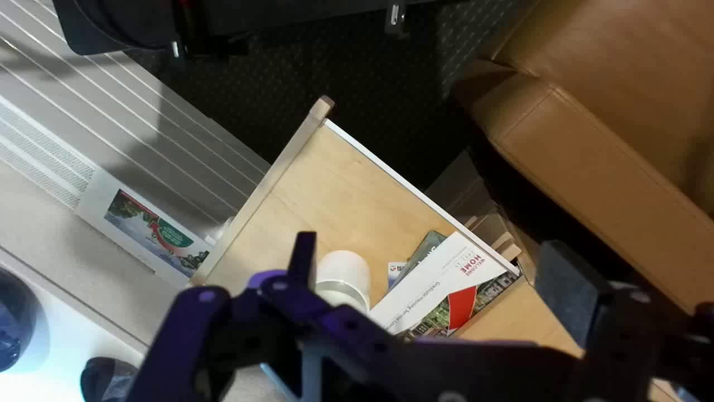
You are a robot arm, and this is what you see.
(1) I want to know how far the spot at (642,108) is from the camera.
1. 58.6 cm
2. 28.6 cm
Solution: 1. 58.6 cm
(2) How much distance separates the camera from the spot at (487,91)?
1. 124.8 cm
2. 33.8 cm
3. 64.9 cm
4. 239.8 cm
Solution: 3. 64.9 cm
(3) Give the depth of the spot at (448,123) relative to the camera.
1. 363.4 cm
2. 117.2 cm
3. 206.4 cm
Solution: 2. 117.2 cm
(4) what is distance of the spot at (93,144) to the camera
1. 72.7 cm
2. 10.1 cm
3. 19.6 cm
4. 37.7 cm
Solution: 1. 72.7 cm
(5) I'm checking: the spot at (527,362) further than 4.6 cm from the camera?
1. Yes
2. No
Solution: 1. Yes
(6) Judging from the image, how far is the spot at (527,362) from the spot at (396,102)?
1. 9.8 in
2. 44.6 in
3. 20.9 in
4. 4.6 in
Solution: 2. 44.6 in
